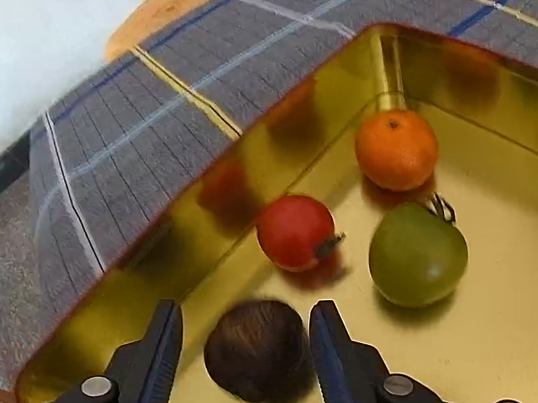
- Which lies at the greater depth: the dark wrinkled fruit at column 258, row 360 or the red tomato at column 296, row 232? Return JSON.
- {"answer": "red tomato"}
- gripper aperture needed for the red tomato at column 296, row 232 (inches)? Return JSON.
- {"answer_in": 1.2}
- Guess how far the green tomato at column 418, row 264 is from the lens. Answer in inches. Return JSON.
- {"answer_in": 4.8}
